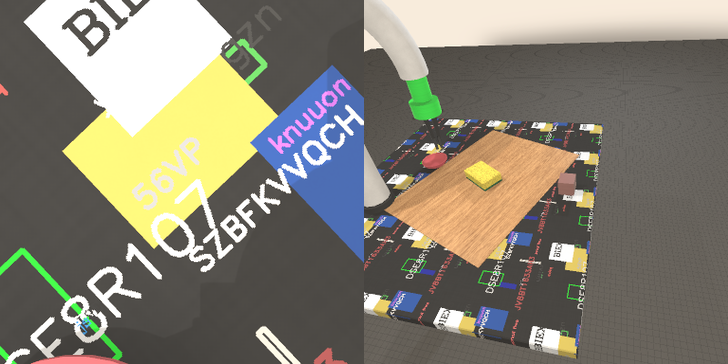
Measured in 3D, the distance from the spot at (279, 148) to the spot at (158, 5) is 6 cm.
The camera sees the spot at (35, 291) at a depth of 17 cm.
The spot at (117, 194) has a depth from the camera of 17 cm.
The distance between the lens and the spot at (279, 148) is 16 cm.
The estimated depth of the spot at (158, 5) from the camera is 17 cm.
